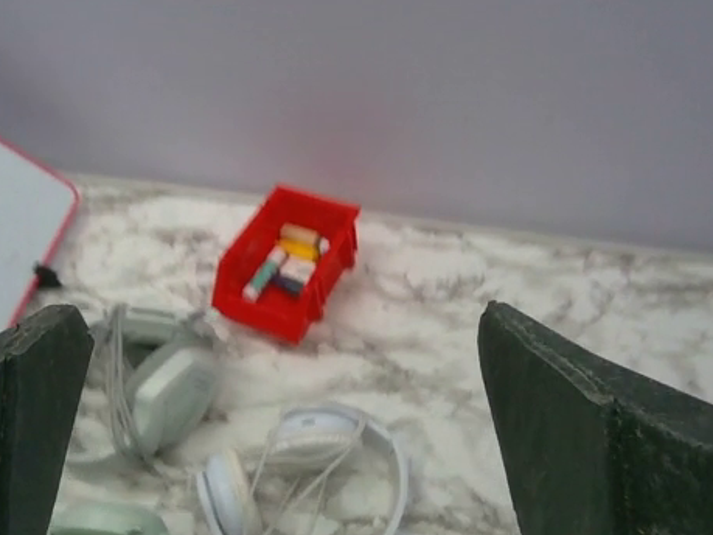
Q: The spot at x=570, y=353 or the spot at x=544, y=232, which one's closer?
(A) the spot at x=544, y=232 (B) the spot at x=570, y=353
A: (B)
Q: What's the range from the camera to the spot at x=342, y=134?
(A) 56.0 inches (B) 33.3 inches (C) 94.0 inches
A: (B)
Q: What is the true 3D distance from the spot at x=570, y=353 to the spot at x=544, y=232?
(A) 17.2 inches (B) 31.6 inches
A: (B)
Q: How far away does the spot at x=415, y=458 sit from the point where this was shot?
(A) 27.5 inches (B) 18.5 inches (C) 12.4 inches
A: (A)
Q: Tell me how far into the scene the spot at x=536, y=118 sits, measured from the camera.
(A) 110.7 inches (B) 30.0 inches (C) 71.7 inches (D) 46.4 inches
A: (B)
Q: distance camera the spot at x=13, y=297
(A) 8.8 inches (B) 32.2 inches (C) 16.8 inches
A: (B)
